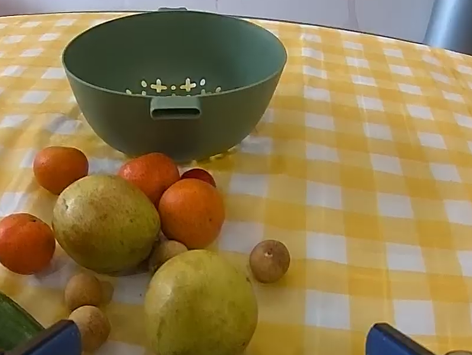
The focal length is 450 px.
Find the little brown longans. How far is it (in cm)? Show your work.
Location: (270, 261)
Opposite edges: (269, 239), (269, 283)
Apparent span = 283 − 239 = 44 px
True span ≈ 2.9 cm
Distance = focal length × true span ÷ apparent span = 450 × 2.9 ÷ 44 = 29.7 cm
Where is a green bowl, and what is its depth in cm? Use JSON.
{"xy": [172, 44], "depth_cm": 44.4}
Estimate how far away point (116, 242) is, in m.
0.261
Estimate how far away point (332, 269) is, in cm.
30.5
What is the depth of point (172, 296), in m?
0.219
